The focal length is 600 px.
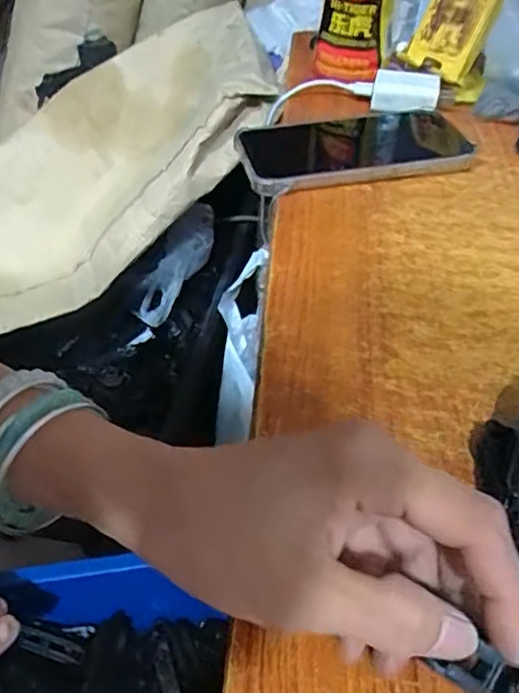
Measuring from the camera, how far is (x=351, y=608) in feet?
0.509

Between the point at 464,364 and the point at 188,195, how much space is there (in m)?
0.462

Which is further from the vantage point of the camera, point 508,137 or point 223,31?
point 223,31

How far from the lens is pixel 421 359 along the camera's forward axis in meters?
0.312

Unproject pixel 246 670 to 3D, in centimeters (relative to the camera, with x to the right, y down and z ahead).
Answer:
(-0.4, 11.1, 20.3)

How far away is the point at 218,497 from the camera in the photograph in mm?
174

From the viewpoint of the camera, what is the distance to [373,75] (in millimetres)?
520

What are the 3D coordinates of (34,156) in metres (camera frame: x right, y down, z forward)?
(-0.283, -0.239, 0.753)

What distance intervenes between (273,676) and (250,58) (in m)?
0.671

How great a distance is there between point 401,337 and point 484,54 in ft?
1.119

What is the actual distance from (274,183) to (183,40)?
1.602 feet

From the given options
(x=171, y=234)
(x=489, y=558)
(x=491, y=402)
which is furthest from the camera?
(x=171, y=234)

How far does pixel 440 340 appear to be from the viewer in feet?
1.052

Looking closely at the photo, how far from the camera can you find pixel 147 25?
4.705 feet

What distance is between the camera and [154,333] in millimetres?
784

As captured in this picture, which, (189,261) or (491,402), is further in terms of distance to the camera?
(189,261)

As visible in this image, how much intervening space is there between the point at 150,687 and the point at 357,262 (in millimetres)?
425

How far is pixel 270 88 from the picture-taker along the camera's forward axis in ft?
2.221

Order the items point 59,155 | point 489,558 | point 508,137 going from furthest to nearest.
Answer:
point 59,155 > point 508,137 > point 489,558

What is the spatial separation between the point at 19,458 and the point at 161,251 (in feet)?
2.095

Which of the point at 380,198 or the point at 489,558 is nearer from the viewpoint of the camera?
the point at 489,558

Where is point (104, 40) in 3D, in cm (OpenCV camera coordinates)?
(-33.2, -65.6, 128.5)

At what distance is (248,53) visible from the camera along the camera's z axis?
0.709 metres
